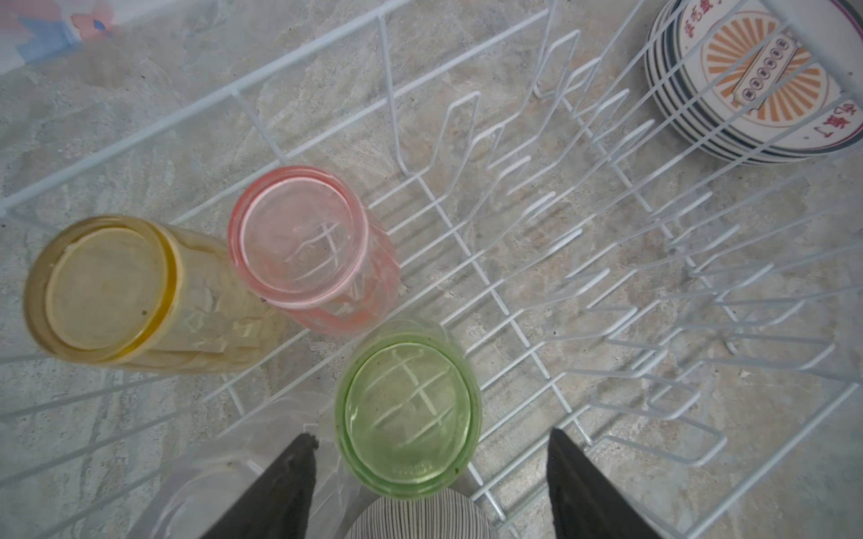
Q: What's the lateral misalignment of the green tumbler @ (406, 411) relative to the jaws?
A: left by 0.3 in
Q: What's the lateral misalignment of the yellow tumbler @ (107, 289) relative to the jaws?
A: left by 5.4 in
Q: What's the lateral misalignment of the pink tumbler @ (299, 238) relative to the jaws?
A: left by 2.2 in
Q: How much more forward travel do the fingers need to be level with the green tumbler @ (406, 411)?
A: approx. 1.1 in
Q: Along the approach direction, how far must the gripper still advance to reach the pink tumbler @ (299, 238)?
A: approx. 2.8 in
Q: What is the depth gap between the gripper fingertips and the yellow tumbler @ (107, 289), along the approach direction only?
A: approx. 2.2 in
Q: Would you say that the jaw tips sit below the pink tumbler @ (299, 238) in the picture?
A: yes
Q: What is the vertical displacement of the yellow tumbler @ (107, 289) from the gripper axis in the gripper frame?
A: up by 0.9 in
